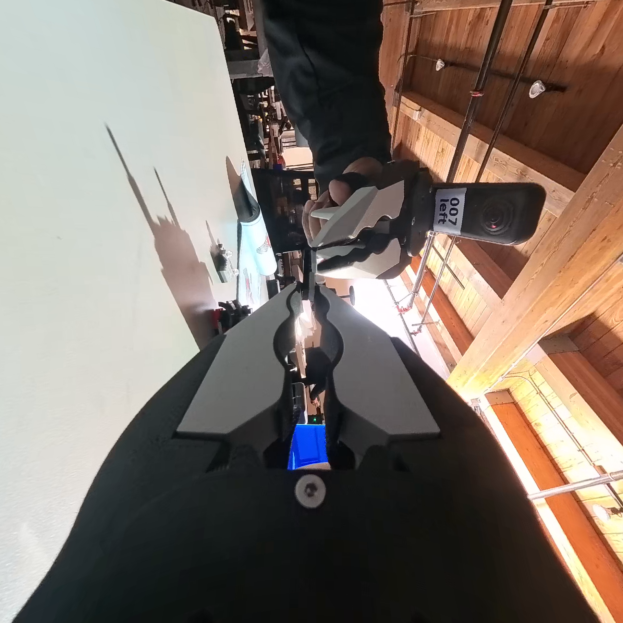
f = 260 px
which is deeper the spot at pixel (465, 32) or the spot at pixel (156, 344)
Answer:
spot at pixel (465, 32)
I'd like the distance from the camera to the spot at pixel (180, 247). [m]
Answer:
0.186
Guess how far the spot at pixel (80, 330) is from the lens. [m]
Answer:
0.096
